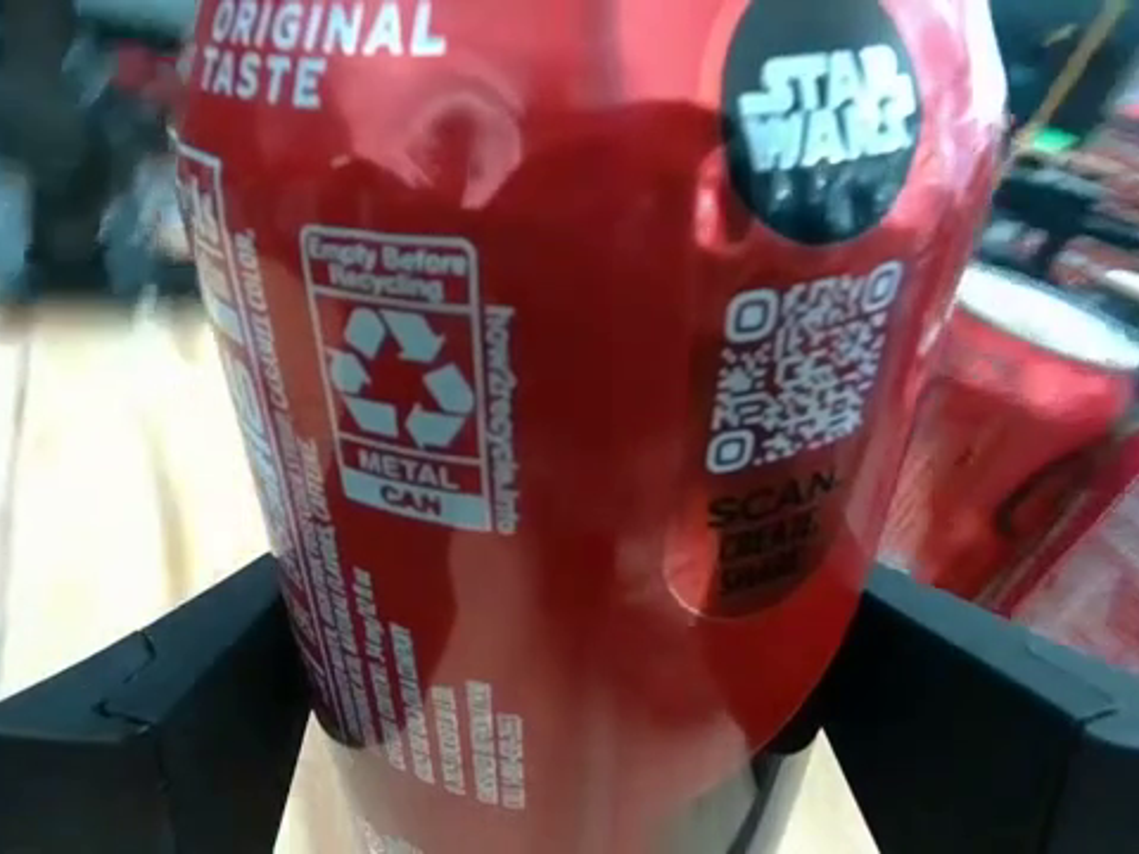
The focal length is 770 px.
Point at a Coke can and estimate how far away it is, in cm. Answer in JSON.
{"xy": [584, 221], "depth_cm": 5.0}
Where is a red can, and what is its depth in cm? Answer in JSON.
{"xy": [1028, 399], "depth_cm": 20.2}
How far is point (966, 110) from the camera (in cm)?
5.7
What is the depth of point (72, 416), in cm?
47.3
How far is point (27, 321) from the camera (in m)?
0.540
